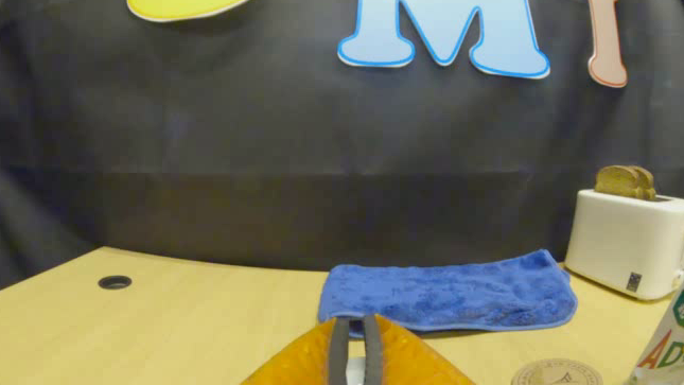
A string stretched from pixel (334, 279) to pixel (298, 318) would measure 10.6 cm.
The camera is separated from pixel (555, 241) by 59.0 cm.
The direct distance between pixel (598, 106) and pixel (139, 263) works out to 99.5 cm.
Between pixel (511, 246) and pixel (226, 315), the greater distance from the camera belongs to pixel (511, 246).
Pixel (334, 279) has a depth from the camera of 53.6 cm.
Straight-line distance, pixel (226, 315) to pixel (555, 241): 61.3 cm.
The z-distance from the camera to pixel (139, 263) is 59.2 cm.
